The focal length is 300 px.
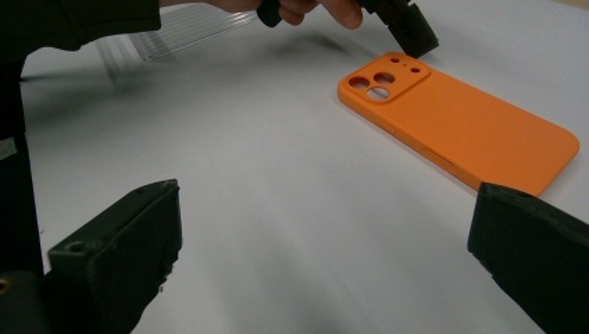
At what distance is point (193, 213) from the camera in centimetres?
19.3

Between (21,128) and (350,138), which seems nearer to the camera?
(350,138)

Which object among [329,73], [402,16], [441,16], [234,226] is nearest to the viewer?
[234,226]

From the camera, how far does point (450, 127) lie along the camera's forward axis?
0.206 m

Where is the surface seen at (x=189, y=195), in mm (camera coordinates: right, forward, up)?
(-70, 203, -19)

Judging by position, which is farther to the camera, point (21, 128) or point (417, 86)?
point (21, 128)

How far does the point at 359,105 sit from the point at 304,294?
0.144m

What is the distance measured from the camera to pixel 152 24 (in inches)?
10.36

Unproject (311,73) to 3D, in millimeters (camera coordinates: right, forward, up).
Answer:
(16, 280, 87)

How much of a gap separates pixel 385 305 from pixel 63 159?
0.257 m

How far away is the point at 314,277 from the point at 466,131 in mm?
140

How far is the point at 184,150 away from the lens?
0.230m

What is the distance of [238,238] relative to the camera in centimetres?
17.9

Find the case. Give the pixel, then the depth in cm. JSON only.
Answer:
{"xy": [459, 128], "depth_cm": 20.4}

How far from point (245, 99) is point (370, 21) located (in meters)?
0.175

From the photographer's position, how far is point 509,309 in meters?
0.142

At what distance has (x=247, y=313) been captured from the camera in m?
0.152

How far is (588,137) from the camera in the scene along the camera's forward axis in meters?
0.203
